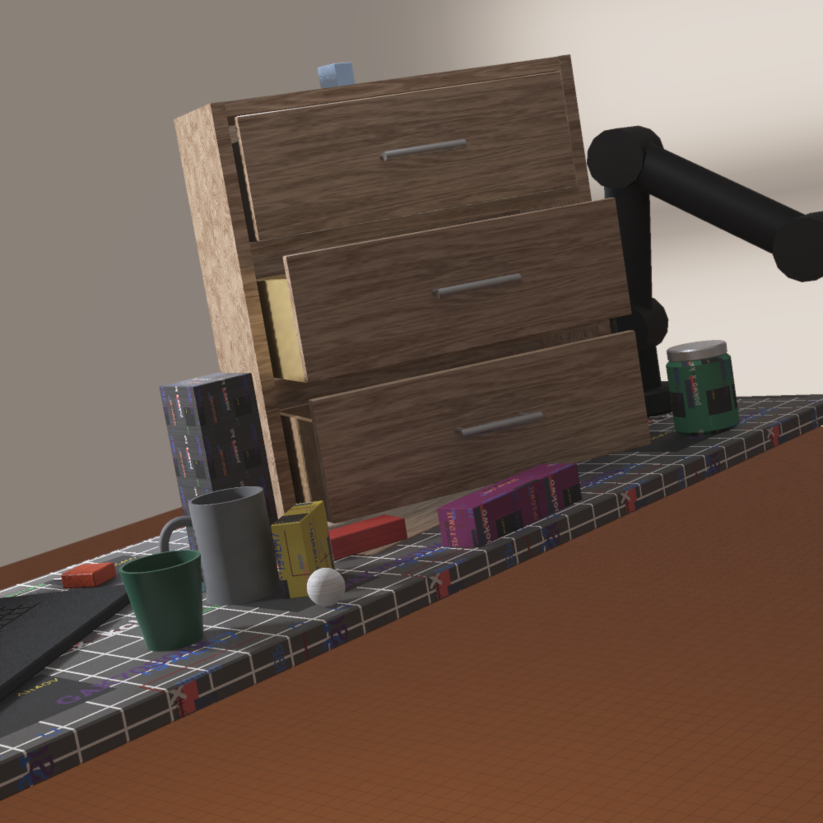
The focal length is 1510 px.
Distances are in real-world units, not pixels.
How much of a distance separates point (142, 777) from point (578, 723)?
3.449 feet

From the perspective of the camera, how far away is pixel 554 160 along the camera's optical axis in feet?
5.987

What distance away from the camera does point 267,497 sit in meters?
1.635

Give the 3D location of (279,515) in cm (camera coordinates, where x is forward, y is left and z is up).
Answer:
(175.6, 15.4, -12.1)

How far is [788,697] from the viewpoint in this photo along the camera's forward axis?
11.326ft

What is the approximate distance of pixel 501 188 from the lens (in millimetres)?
1800

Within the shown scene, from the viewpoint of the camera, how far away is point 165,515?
692.4cm

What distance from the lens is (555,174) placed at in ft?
5.993

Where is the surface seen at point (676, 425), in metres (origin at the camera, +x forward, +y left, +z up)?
(1.924, -0.338, -0.018)

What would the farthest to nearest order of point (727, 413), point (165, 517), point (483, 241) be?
point (165, 517), point (727, 413), point (483, 241)

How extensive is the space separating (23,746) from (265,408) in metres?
0.647

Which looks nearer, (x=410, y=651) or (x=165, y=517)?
(x=410, y=651)

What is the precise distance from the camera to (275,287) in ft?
5.503

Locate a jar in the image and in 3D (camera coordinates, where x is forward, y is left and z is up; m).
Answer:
(702,388), at (1.887, -0.363, 0.029)

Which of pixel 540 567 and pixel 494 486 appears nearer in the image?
pixel 494 486

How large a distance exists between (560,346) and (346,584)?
1.456ft

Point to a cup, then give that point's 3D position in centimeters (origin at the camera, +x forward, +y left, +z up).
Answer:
(166, 597), at (131.9, 21.4, -16.3)

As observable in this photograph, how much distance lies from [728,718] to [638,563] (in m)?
1.421

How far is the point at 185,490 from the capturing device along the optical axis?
164.1 cm
